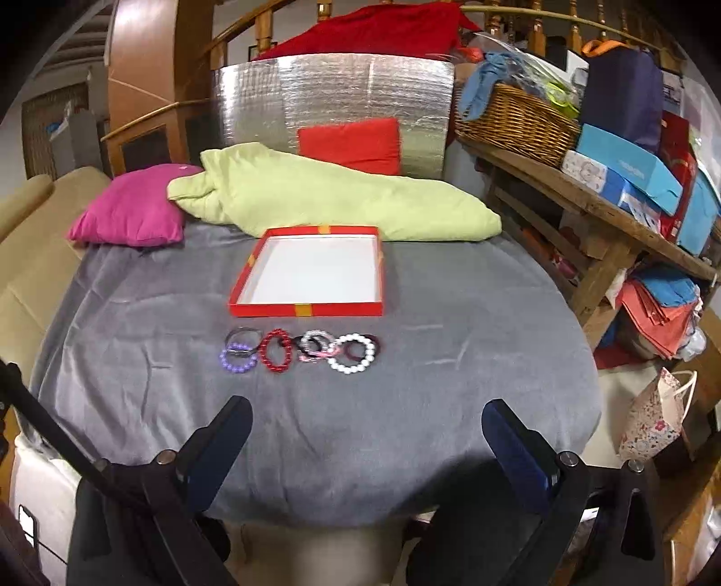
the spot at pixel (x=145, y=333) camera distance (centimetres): 40
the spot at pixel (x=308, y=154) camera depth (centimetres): 98
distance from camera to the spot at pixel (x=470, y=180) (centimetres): 114
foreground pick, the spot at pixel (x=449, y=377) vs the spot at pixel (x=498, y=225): spot at pixel (x=449, y=377)
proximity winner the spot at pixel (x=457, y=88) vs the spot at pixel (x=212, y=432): spot at pixel (x=212, y=432)
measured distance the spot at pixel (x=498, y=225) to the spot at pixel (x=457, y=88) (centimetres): 62
